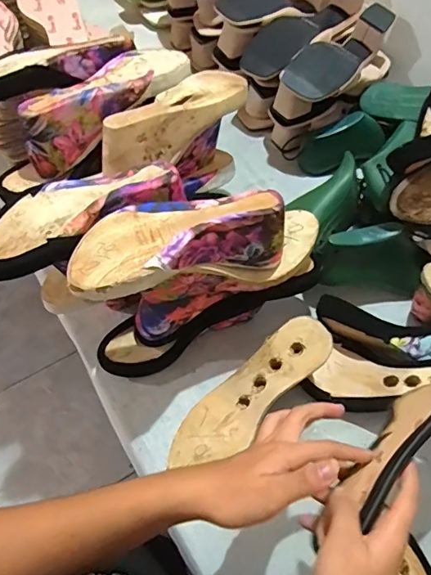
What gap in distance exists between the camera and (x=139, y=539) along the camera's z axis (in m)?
0.34

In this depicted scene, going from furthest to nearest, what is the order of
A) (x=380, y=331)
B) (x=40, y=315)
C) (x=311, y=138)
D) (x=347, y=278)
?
(x=40, y=315), (x=311, y=138), (x=347, y=278), (x=380, y=331)

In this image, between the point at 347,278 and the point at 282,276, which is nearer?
the point at 282,276

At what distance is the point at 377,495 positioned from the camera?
0.35 meters

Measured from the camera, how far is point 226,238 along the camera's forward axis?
0.47 metres

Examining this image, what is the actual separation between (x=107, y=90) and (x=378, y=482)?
0.50m

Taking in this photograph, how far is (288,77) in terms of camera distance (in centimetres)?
68.7

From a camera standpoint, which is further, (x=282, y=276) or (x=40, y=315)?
(x=40, y=315)

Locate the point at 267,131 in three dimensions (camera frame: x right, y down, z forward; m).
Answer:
(0.096, -0.285, 0.847)

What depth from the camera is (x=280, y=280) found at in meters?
0.54

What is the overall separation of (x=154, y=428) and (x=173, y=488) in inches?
9.53

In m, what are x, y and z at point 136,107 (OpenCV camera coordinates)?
(-0.097, -0.220, 0.567)

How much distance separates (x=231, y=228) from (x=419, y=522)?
1.268 ft

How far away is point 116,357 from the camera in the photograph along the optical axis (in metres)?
0.59

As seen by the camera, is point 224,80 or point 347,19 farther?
point 347,19

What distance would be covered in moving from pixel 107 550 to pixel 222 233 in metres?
0.29

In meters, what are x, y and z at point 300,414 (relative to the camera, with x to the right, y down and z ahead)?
(0.072, 0.108, 0.399)

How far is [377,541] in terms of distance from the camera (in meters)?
0.32

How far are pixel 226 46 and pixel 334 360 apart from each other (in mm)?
595

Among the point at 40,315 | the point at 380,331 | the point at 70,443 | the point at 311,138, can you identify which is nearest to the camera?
the point at 380,331

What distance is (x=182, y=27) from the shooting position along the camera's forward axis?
0.96 metres

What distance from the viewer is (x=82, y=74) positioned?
61.2 cm

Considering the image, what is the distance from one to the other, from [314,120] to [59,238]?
506 millimetres
